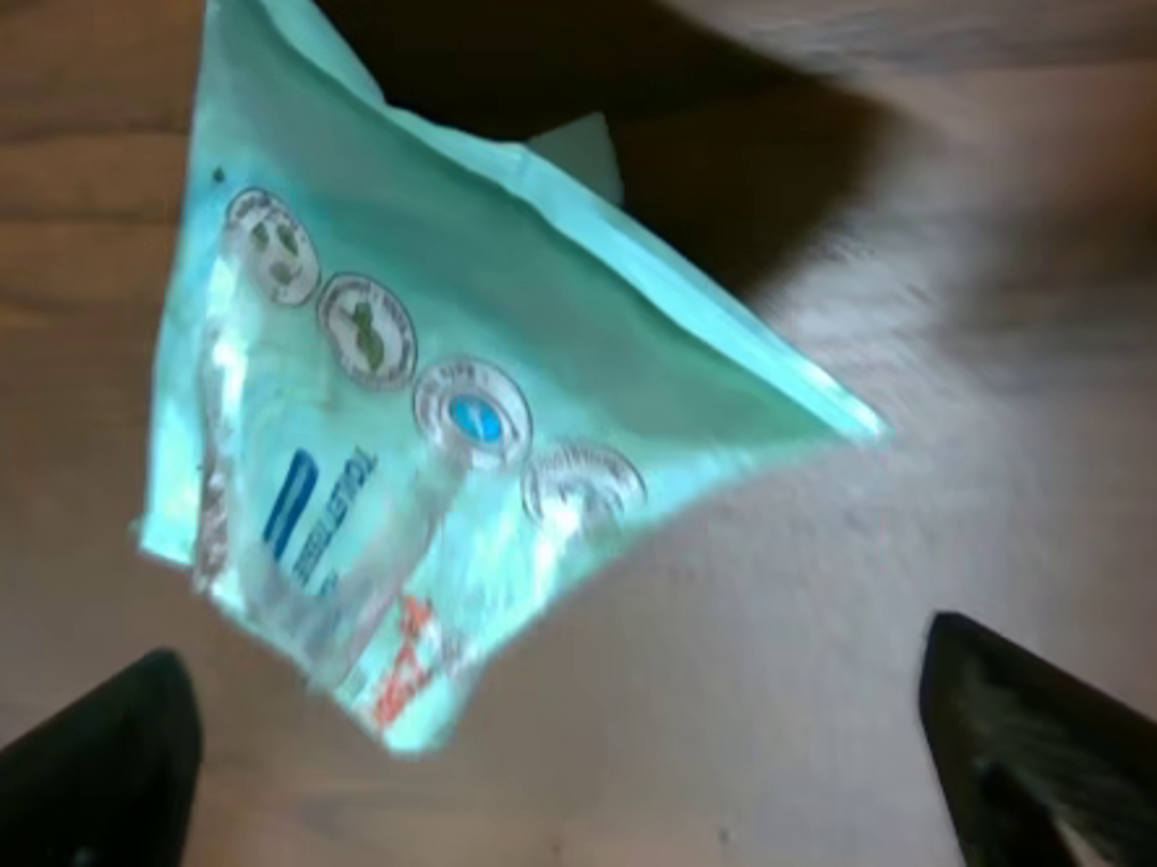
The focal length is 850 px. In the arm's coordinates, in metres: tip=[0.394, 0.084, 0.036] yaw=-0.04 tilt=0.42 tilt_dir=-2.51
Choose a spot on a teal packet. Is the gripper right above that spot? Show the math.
Teal packet: pixel (468, 382)
Going straight down, the gripper lands at: (637, 435)
Error right in the image ~ -0.011 m
Error up in the image ~ 0.034 m
Image right, in the arm's axes = (cos(yaw), sin(yaw)) = (cos(-0.04), sin(-0.04)) = (0.999, -0.040)
Image up, in the arm's axes = (-sin(yaw), cos(yaw)) = (0.040, 0.999)
Move = error right * image right + error up * image up = -0.011 * (0.999, -0.040) + 0.034 * (0.040, 0.999) = (-0.010, 0.034) m
Target = tip + move = (0.394, 0.084) + (-0.010, 0.034) = (0.384, 0.118) m
Length of the move = sqrt((-0.010)**2 + 0.034**2) = 0.035 m
Lined up (within 0.02 m)? 0.035 >= 0.02, so no
